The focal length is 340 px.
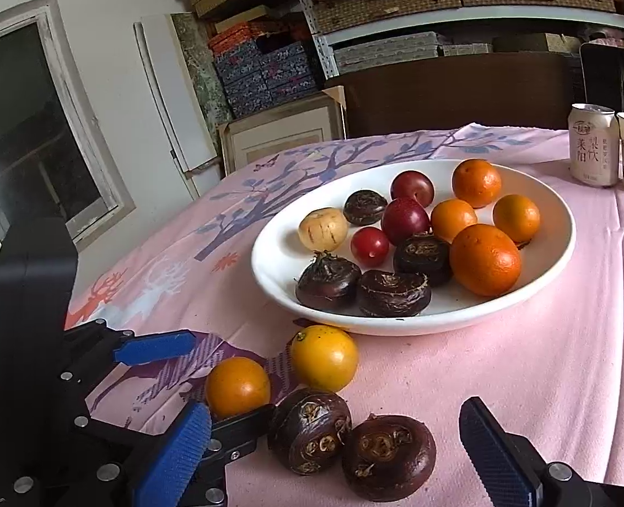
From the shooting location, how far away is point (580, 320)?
153 millimetres

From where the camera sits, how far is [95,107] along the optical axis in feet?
3.610

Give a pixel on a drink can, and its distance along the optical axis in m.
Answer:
[593,145], 0.257 m

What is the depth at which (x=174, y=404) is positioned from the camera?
0.672 ft

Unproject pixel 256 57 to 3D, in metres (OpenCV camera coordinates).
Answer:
(-0.269, -0.922, 1.382)

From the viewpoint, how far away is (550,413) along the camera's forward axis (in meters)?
0.117

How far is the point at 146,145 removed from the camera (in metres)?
1.319

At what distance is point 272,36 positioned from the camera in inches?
55.63

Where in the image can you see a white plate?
(274,265)

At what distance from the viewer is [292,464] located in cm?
12.5

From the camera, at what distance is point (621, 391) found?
4.12 inches

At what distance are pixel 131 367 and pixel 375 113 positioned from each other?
1.173 meters

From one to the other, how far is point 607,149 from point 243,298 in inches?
15.95

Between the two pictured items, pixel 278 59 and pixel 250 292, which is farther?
pixel 278 59

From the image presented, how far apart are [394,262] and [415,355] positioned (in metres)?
0.068

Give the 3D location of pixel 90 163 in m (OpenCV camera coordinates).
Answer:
(-0.937, -0.421, 1.188)

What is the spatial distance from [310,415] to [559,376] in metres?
0.128

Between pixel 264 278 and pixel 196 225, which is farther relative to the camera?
pixel 196 225

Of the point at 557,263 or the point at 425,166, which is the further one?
the point at 425,166
